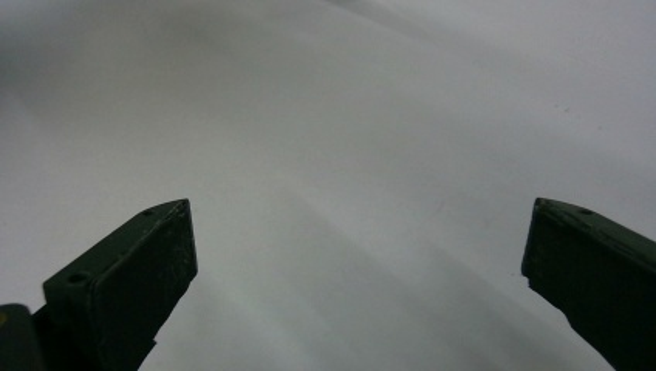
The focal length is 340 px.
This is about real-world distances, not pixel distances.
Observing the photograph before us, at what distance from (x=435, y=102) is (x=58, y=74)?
0.768 ft

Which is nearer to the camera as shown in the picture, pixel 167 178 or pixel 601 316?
pixel 601 316

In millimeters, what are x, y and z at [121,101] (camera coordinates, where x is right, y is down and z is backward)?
(-120, -49, -195)

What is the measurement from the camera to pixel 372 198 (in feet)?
0.475

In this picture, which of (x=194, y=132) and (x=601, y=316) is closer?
(x=601, y=316)

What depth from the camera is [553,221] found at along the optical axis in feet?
0.251

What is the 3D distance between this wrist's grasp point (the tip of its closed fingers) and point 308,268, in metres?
0.036

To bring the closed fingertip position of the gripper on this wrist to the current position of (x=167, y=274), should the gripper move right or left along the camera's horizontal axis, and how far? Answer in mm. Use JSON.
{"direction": "left", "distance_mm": 46}

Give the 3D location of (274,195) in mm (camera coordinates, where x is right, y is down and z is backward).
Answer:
(-24, 5, -151)

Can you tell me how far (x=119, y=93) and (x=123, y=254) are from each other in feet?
0.566

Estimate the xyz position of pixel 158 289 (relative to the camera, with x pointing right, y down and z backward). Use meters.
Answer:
(-0.037, 0.023, -0.074)

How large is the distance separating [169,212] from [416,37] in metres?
0.175

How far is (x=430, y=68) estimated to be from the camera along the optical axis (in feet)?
0.599

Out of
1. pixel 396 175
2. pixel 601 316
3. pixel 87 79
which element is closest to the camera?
pixel 601 316

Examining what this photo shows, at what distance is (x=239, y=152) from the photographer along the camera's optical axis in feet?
0.543

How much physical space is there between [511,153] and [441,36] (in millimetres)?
88

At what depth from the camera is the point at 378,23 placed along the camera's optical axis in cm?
20.7

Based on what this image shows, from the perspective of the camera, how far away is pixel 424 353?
0.368 feet

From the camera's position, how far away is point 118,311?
6.1cm

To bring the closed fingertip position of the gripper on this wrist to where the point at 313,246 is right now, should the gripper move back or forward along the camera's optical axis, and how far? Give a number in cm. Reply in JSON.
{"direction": "forward", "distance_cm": 2.4}

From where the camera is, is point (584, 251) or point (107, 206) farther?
point (107, 206)

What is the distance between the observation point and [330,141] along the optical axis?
164 millimetres

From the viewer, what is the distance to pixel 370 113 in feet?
0.558

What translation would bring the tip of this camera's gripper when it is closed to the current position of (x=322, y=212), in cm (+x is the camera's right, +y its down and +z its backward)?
(-1.1, 0.5, -3.1)

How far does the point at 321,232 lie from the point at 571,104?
136 mm

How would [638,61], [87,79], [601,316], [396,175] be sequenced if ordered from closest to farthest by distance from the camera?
[601,316] < [396,175] < [638,61] < [87,79]
